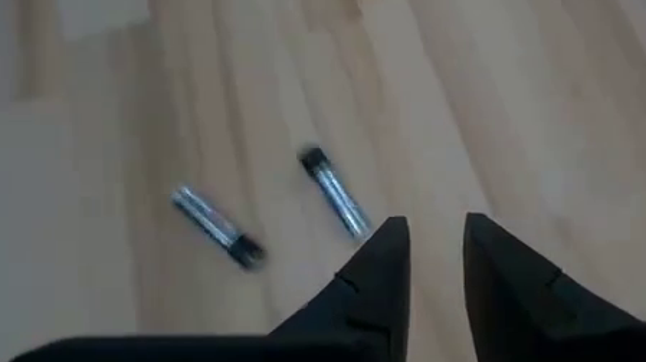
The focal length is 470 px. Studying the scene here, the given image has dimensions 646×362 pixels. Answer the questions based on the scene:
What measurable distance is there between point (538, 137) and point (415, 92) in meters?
0.056

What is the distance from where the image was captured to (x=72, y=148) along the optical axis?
217mm

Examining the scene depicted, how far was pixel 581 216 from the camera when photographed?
17.6 centimetres

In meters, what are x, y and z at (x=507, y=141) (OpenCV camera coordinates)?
(0.077, -0.016, 0.188)

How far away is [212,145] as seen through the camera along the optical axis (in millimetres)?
208

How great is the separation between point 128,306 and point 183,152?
0.211 feet

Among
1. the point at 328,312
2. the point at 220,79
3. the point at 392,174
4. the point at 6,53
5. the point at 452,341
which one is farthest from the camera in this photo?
the point at 6,53

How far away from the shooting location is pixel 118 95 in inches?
8.71

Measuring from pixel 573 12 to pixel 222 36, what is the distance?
0.536 ft

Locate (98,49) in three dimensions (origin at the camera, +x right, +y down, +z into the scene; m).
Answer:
(-0.104, -0.062, 0.230)

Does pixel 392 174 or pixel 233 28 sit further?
pixel 233 28

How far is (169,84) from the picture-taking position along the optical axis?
0.219 m

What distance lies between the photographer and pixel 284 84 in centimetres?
21.1

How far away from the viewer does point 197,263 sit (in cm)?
19.5

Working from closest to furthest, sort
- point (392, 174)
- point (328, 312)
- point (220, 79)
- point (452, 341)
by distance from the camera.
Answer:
point (328, 312)
point (452, 341)
point (392, 174)
point (220, 79)

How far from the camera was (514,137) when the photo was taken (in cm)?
18.8

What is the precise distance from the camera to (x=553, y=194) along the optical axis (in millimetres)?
180

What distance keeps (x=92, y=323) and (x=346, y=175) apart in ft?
0.371

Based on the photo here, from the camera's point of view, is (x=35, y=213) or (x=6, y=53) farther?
(x=6, y=53)

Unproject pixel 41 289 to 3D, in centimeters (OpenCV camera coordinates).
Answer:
(-11.0, 4.3, 20.2)

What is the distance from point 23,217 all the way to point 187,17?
111 mm

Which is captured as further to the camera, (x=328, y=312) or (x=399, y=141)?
(x=399, y=141)

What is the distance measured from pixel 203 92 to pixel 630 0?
20.1 centimetres
